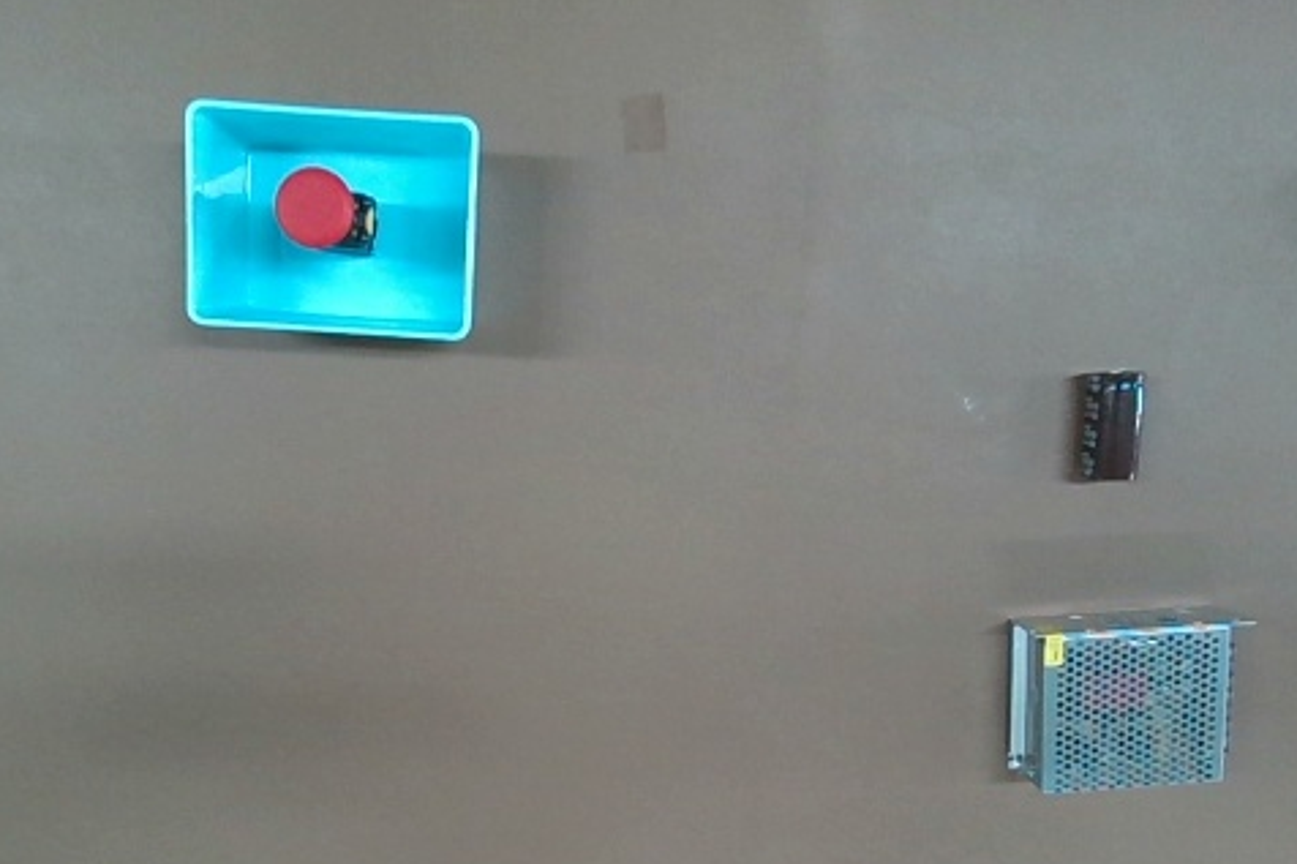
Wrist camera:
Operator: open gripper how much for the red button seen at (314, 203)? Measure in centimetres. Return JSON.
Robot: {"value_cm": 3.8}
